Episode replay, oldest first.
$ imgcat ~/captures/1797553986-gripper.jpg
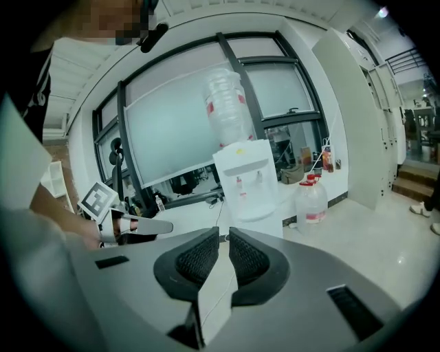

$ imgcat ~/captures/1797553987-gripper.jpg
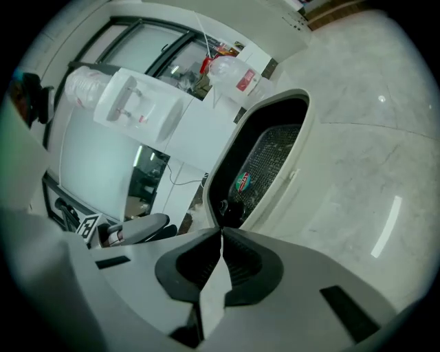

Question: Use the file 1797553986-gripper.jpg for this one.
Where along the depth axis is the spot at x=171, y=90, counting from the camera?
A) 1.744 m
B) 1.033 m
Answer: B

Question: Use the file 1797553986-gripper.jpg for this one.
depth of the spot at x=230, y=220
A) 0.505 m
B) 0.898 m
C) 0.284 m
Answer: B

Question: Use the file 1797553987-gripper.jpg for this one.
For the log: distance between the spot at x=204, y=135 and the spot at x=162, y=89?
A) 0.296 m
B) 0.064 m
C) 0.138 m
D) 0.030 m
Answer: A

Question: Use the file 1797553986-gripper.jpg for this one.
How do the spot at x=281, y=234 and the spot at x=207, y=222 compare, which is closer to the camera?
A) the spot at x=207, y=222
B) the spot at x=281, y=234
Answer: B

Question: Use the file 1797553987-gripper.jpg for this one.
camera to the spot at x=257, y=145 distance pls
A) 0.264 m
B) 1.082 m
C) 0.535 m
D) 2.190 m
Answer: A

